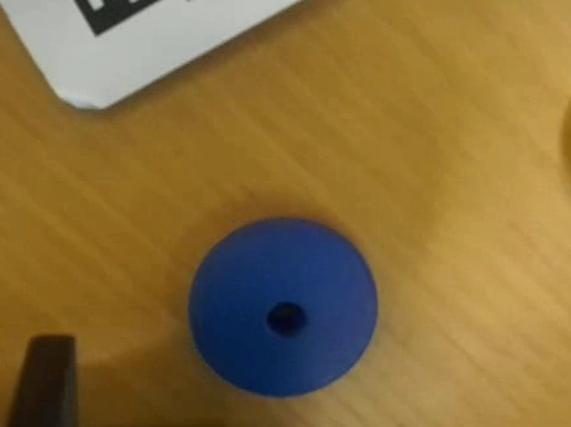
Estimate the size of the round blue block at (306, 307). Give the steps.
Physical size ≈ 3.8 cm
Endpoints: (189, 307), (377, 307)
Size in pixels = 377 - 189 = 188 px
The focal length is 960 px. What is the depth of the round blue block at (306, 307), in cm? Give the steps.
Depth = focal length × physical size / size in pixels = 960 × 3.8 / 188 = 19.4 cm
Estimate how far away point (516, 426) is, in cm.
21.2
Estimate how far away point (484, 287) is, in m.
0.20
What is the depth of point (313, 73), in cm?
18.3
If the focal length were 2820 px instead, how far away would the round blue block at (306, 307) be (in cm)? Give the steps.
Depth = focal length × physical size / size in pixels = 2820 × 3.8 / 188 = 57.0 cm
